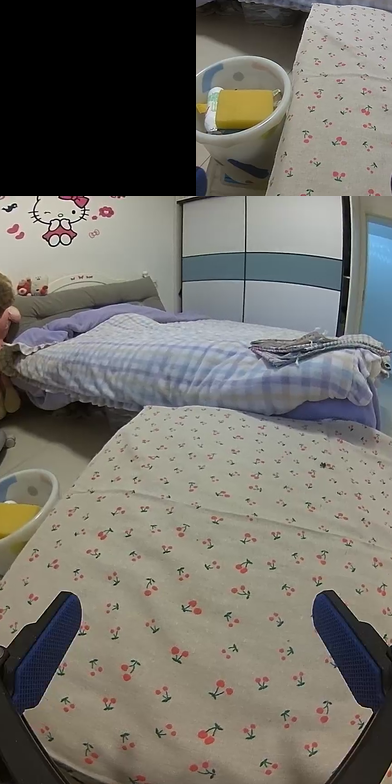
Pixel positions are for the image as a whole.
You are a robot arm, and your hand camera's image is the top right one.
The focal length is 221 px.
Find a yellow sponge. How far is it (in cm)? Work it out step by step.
Position in the image: (245, 108)
Edges: (217, 109), (273, 109)
Span in pixels = 273 - 217 = 56 px
Real span: about 8.4 cm
Depth = focal length * real span / span in pixels = 221 * 8.4 / 56 = 33.1 cm
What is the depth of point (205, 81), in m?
0.379
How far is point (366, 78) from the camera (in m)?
0.335
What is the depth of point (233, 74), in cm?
40.9
